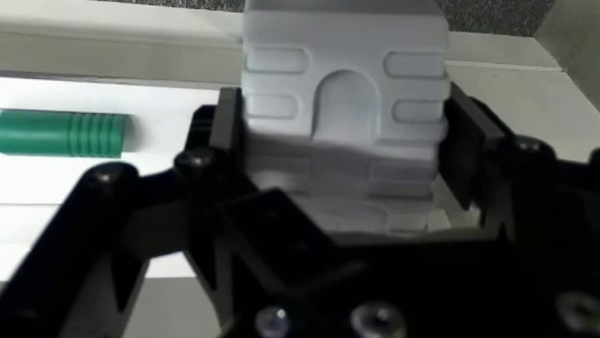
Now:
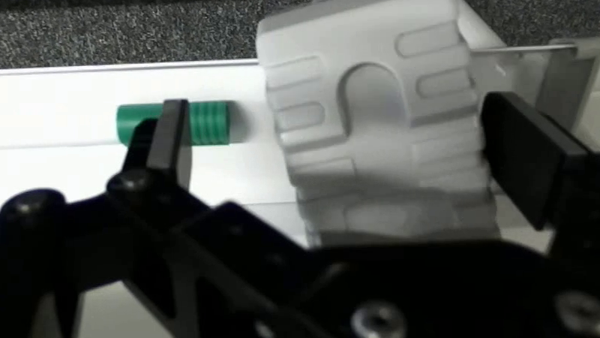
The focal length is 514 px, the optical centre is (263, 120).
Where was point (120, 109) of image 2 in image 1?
[2, 115]
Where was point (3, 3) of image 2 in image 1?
out of view
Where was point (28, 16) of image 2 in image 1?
out of view
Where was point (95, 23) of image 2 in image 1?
out of view
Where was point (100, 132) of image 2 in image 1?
out of view
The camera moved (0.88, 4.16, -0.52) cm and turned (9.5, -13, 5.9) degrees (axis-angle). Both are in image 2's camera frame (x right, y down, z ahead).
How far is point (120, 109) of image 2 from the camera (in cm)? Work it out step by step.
Same point in image 1: (2, 115)
Lens distortion: small
With the camera's turn undone = (2, 115) rotated by (-9.5, 13, -5.9) degrees = (138, 217)
Parallax in y = 217 - 109 = 108 px
Pixels from centre = 217 - 120 = 97 px
Depth = (focal length * move down - pixels from centre * move ahead) / parallax = (514 * 4.16 - 97 * (-0.52)) / 108 = (2138.24 - (-50.44)) / 108 = 2188.68 / 108 = 20.3 cm
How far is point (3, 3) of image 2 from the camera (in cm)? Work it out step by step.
Same point in image 1: out of view, so can't triangulate
Estimated depth ~ 87.2 cm
